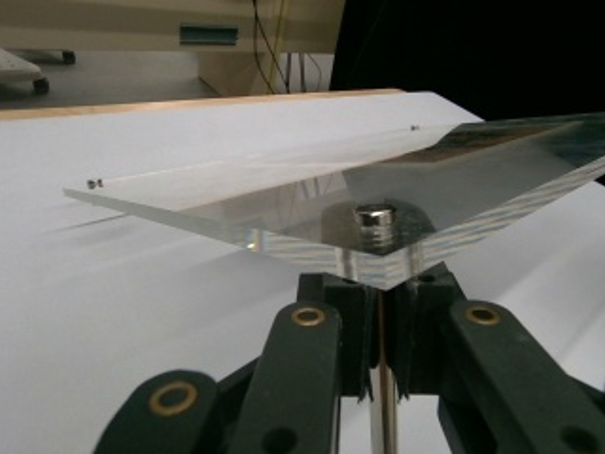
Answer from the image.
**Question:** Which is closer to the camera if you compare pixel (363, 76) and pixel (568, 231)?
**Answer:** pixel (568, 231)

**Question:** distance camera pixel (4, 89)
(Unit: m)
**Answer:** 1.50 meters

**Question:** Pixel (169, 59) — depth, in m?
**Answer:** 2.08 meters

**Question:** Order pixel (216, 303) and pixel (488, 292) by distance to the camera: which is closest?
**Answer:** pixel (216, 303)

